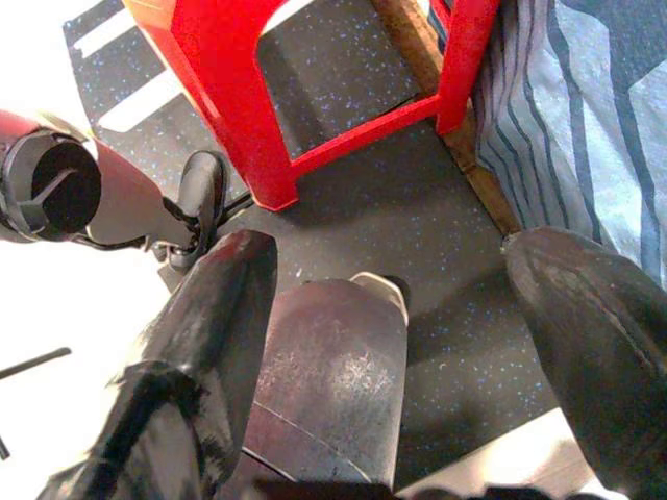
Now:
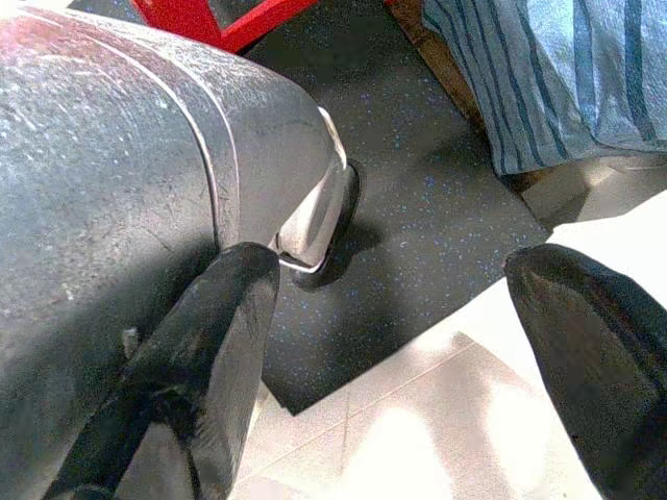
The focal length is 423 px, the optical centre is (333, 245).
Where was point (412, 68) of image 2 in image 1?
[462, 196]
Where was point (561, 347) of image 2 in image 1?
on the gripper
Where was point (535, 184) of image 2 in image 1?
hidden
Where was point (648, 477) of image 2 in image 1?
on the gripper
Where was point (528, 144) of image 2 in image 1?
hidden
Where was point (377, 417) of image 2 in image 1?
out of view
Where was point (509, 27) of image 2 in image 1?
[570, 202]
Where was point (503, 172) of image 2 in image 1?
hidden
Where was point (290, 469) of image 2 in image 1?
out of view
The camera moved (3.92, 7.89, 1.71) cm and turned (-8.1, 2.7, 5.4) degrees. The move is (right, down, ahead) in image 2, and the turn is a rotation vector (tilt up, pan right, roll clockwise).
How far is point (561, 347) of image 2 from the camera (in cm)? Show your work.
Match in image 1: it moves with the camera, so can't triangulate
Depth ≈ 8.2 cm
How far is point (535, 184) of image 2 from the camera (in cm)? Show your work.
Match in image 1: hidden, so can't triangulate
Depth ≈ 63.5 cm
